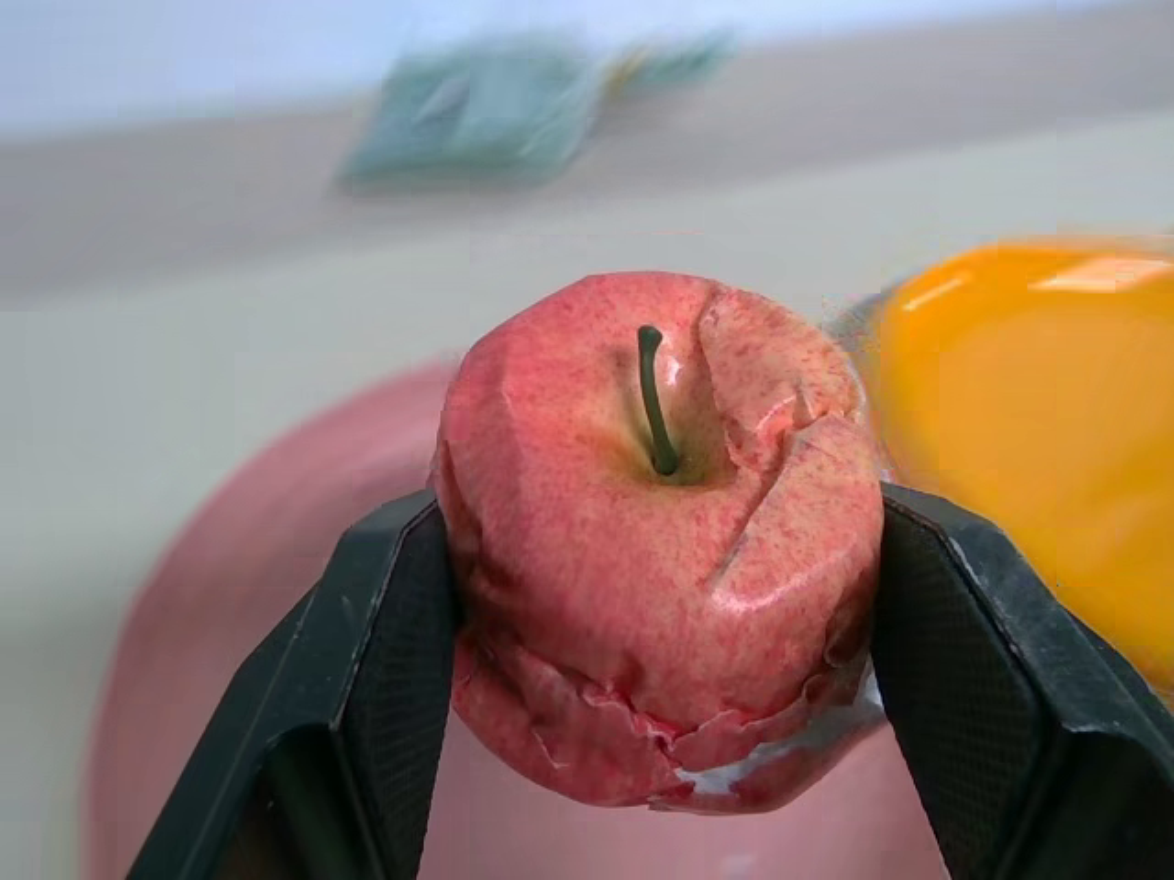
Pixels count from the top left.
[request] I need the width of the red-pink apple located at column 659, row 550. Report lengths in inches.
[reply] Approximately 2.0 in.
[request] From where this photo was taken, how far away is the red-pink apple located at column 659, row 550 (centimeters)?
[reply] The red-pink apple located at column 659, row 550 sits about 7.5 cm away.
